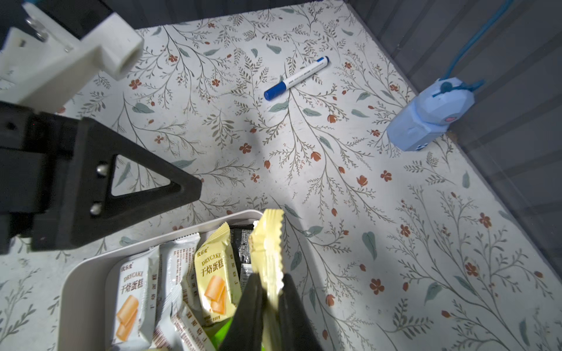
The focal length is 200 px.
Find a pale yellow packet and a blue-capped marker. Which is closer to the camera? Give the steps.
Pale yellow packet: at (215, 266), depth ≈ 20.2 cm
Blue-capped marker: at (291, 81), depth ≈ 34.1 cm
Depths: 20.2 < 34.1
Answer: pale yellow packet
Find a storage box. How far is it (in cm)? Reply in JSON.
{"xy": [82, 295], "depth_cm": 17.8}
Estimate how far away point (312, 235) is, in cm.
25.8
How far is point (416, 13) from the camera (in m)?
0.377
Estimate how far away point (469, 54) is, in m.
0.323
